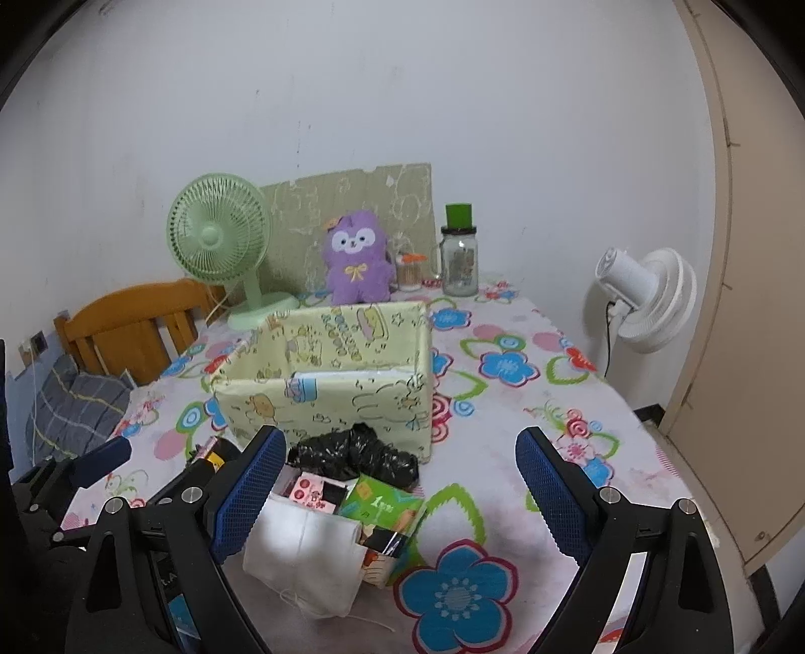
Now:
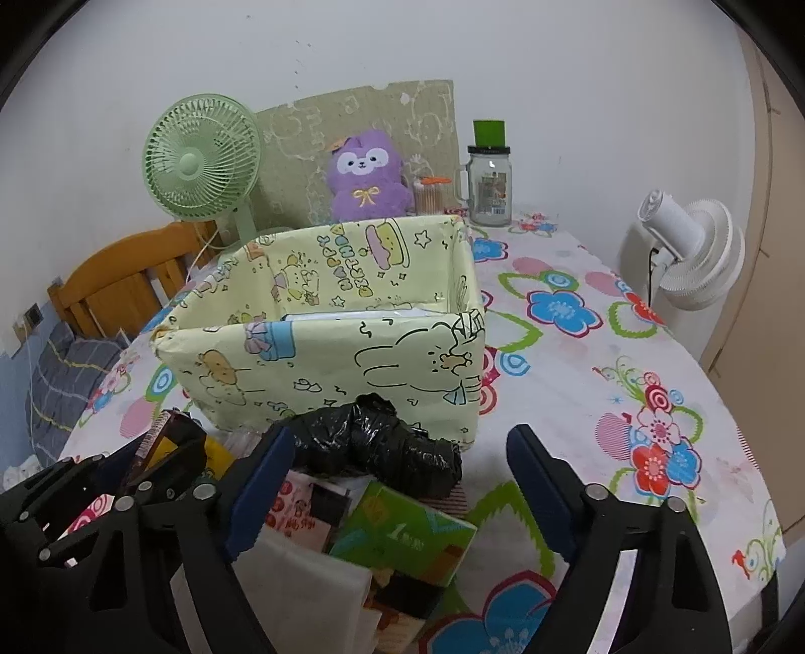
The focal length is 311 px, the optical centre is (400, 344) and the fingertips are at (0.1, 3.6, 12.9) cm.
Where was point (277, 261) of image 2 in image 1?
[290, 331]
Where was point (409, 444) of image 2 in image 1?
[384, 451]
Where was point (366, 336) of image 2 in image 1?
[359, 388]
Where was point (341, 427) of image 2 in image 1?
[342, 443]
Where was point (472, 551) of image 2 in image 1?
[428, 526]
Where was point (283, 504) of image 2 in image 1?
[303, 494]
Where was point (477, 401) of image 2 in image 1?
[426, 428]
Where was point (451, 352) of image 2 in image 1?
[407, 397]
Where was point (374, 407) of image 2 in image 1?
[363, 431]
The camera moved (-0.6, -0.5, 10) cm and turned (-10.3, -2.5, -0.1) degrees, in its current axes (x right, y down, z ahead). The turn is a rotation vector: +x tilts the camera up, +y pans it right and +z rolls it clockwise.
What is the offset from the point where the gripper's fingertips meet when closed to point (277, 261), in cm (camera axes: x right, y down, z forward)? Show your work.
Match in image 1: (290, 331)
Lens distortion: too large to triangulate
Depth by eye ~ 26.9 cm
Right of the camera ~ -11.6 cm
Down from the camera ~ -7.8 cm
From the fingertips = (right, down, depth) - fingertips = (-11.6, -7.8, 26.9) - (0.1, 3.6, 12.9) = (-11.7, -11.4, 14.0) cm
Is that point where the fingertips would close? no
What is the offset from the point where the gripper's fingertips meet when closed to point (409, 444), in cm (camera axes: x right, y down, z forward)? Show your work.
Match in image 1: (384, 451)
Lens distortion: too large to triangulate
Depth by eye ~ 13.6 cm
Right of the camera = (x - centre x) * depth / focal length = (409 - 400) * 13.6 / 311 = 0.4 cm
Down from the camera = (y - centre y) * depth / focal length = (444 - 344) * 13.6 / 311 = 4.4 cm
From the fingertips = (right, down, depth) - fingertips = (0.4, 4.4, 13.6) - (0.1, 3.6, 12.9) = (0.3, 0.8, 0.7) cm
Is that point where the fingertips would close? maybe
